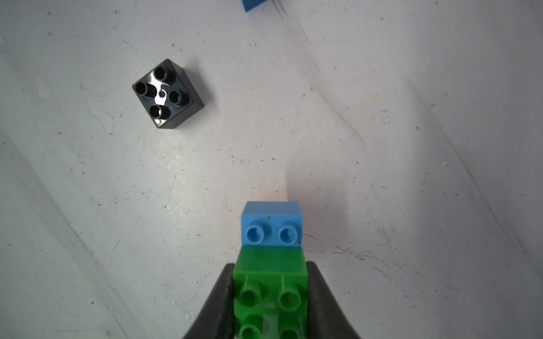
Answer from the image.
> Is the green brick near column 270, row 270 within a radius of 2 in around the gripper fingertips?
Yes
> How much should the end effector move right or left, up or down, and forward or back to get to the blue lego brick near column 272, row 221 in inches? Count left and up and forward as positive.
(-0.1, 1.0, 0.3)
